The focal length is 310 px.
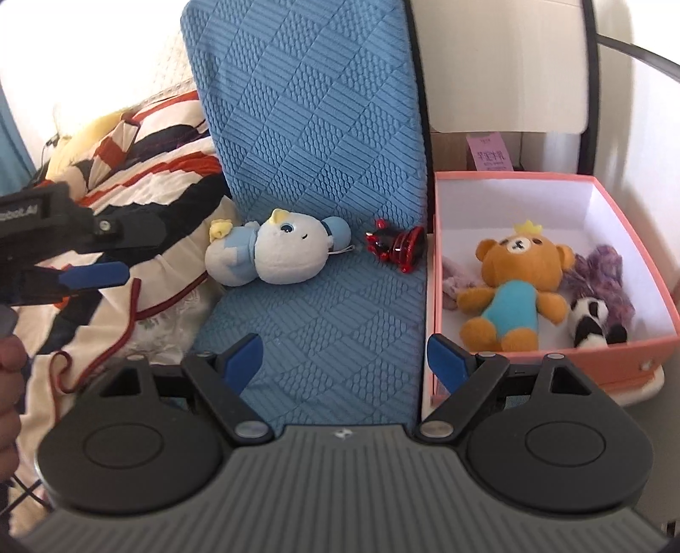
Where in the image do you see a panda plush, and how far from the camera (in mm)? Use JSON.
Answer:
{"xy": [593, 321], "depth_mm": 287}

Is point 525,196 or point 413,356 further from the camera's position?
point 525,196

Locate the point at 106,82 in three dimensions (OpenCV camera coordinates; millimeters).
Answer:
(-1248, -948, 1062)

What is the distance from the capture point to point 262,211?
1.904 ft

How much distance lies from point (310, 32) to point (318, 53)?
0.037m

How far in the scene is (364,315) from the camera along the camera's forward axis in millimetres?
462

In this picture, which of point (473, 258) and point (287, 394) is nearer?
point (287, 394)

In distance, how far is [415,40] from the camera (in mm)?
365

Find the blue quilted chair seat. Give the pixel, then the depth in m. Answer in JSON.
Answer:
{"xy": [340, 336], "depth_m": 0.441}

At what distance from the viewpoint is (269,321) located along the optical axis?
0.488m

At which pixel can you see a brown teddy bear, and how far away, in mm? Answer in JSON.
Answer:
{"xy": [514, 281], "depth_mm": 345}

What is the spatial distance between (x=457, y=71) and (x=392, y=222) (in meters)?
0.279

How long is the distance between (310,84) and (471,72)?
0.249 m

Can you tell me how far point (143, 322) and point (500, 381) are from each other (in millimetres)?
465

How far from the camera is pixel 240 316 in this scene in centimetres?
50.5

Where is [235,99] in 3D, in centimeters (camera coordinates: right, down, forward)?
(-18.3, -27.4, 44.7)

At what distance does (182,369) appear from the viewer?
8.0cm

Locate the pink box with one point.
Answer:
(638, 353)

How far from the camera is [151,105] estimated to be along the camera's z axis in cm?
103.4

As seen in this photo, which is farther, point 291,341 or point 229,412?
point 291,341

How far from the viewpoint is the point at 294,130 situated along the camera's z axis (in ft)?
1.518
